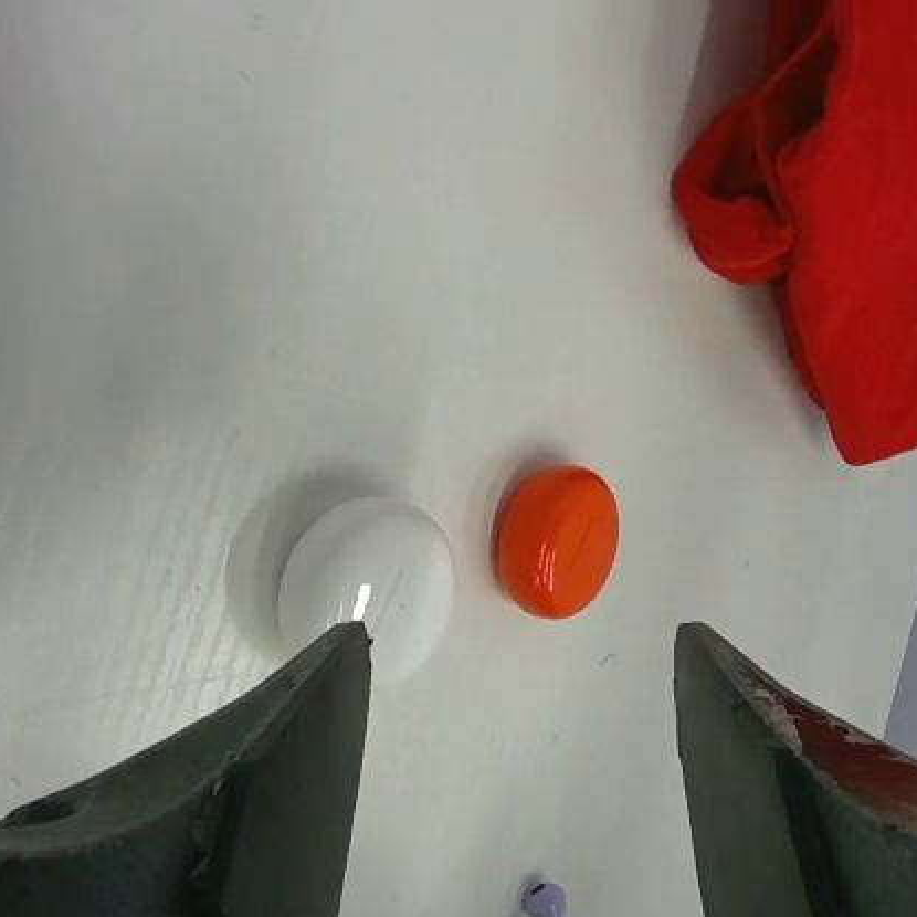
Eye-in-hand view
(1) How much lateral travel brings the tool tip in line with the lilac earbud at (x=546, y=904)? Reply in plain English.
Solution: 0.008 m to the right, approximately.
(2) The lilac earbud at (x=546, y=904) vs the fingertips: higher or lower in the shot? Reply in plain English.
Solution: In the shot, the lilac earbud at (x=546, y=904) appears lower than the fingertips.
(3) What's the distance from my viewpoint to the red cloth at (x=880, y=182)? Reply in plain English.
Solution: 0.292 m.
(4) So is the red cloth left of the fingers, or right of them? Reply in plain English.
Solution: My answer: right.
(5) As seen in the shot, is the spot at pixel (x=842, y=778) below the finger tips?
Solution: Yes.
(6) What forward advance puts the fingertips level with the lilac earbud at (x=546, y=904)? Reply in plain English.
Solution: The lilac earbud at (x=546, y=904): 0.015 m.
